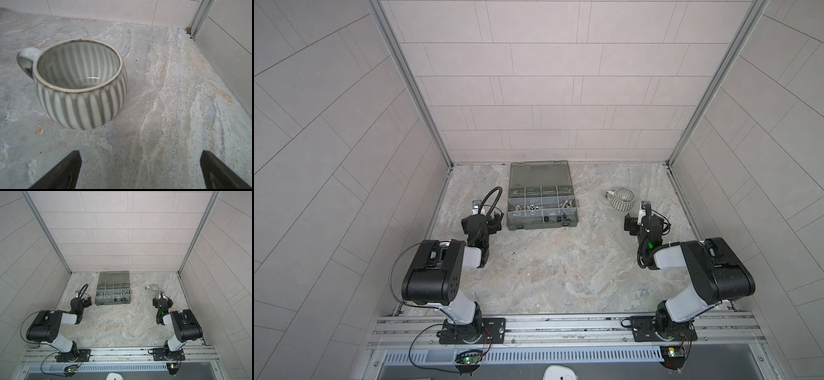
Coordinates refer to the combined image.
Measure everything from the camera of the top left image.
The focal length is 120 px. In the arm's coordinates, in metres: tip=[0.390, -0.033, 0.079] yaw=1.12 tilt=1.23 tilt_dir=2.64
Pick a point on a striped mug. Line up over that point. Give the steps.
Striped mug: at (80, 93)
Going straight down, the gripper lands at: (129, 177)
Gap right in the image ~ -0.053 m
Gap up in the image ~ 0.043 m
Image right, in the arm's axes = (cos(yaw), sin(yaw)) = (cos(1.12), sin(1.12)) = (0.436, 0.900)
Image up, in the arm's axes = (-sin(yaw), cos(yaw)) = (-0.900, 0.436)
Move = gap right * image right + gap up * image up = -0.053 * (0.436, 0.900) + 0.043 * (-0.900, 0.436) = (-0.062, -0.029) m
New position = tip + move = (0.390, -0.033) + (-0.062, -0.029) = (0.328, -0.062) m
Length of the move = sqrt((-0.062)**2 + (-0.029)**2) = 0.068 m
Lined up to begin with (within 0.02 m)? 0.068 >= 0.02, so no
